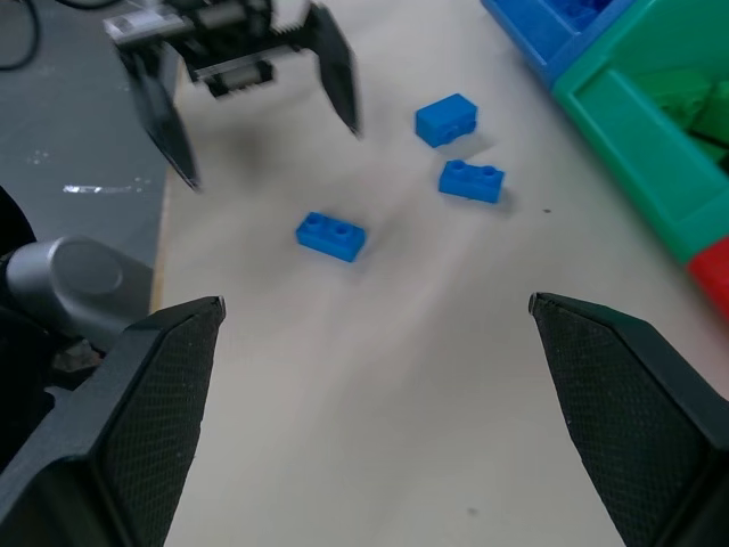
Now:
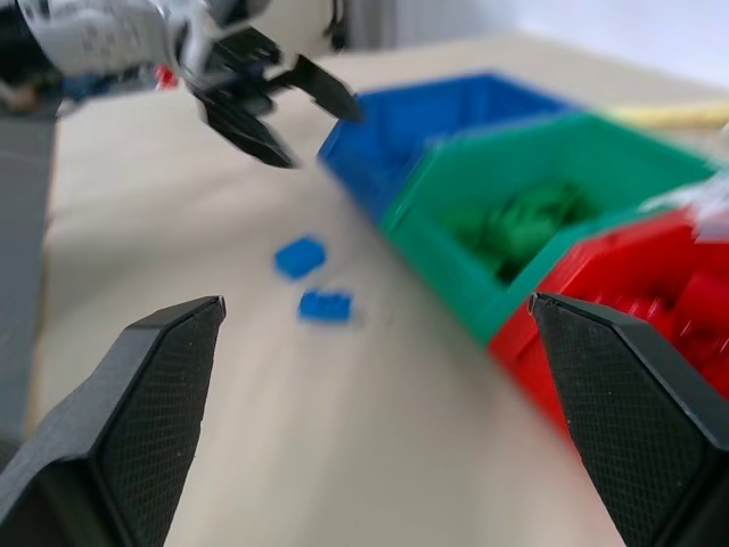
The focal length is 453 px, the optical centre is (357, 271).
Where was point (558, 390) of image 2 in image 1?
on the gripper
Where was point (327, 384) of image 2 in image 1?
[463, 273]
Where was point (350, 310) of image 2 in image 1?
[500, 189]
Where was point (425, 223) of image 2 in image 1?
[625, 89]
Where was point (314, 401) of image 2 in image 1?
[447, 289]
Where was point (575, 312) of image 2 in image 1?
on the gripper
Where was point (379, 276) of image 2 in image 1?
[541, 154]
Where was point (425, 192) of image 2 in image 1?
[632, 44]
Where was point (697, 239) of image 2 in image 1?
out of view
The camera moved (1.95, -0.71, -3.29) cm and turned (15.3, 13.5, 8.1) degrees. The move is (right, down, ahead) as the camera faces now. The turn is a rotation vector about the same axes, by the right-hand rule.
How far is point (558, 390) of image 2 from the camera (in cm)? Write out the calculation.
Match in image 1: it moves with the camera, so can't triangulate
Depth by eye: about 9.1 cm
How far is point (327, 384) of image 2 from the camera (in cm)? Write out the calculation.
Match in image 1: (463, 273)
Lens distortion: small
Corrected for the turn = (463, 273) rotated by (-15.3, -13.5, -8.1) degrees = (364, 388)
Parallax in x = 364 - 327 = 37 px
Pixels from centre = 364 - 357 = 7 px
Depth = (focal length * move right - pixels from centre * move ahead) / parallax = (453 * 1.95 - 7 * (-3.29)) / 37 = (883.35 - (-23.03)) / 37 = 906.38 / 37 = 24.5 cm
